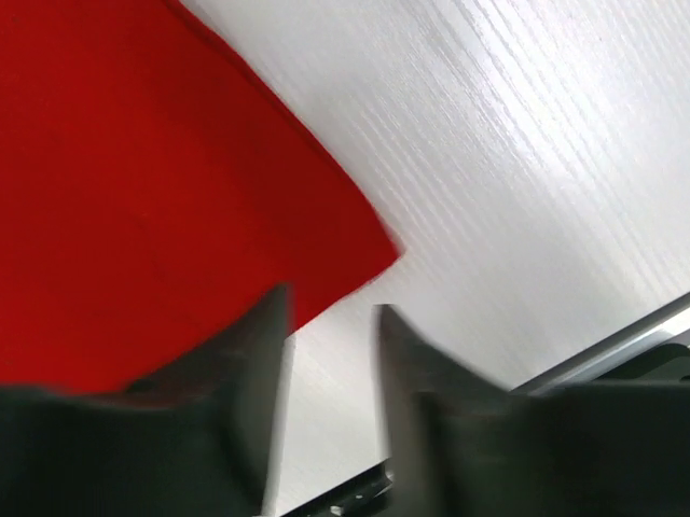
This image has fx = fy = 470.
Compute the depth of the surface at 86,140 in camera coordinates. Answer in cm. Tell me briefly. The camera is 19 centimetres from the surface at 86,140.
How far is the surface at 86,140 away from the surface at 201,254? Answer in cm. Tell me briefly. Close to 7 centimetres.
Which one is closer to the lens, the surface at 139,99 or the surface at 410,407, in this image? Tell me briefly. The surface at 410,407 is in front.
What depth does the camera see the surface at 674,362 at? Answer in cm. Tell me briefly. 20 centimetres from the camera.
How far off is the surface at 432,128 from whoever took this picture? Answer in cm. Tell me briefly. 18 centimetres, roughly.
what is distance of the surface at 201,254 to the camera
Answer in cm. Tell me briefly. Looks like 21 centimetres.
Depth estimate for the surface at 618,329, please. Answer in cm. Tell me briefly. Around 21 centimetres.
